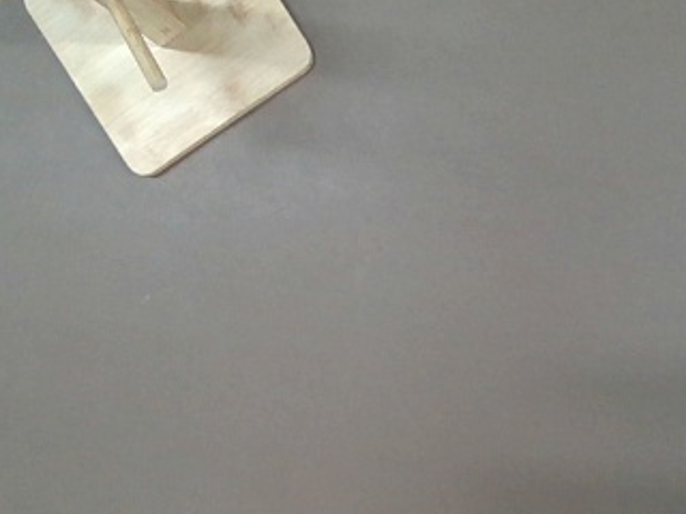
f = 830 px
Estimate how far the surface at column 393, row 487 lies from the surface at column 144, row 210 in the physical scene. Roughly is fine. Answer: About 28 centimeters.
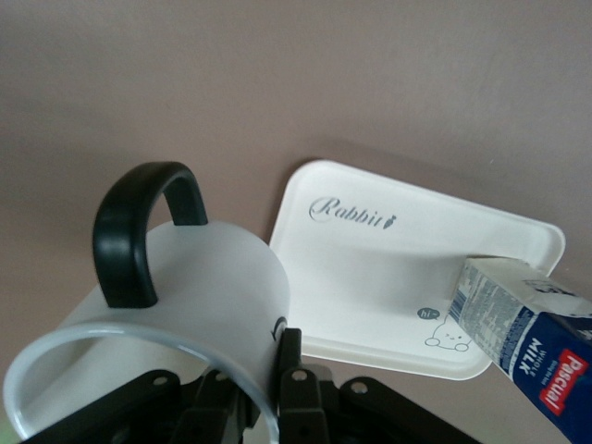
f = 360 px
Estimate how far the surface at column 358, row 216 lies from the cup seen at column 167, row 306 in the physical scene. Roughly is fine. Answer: About 26 centimeters.
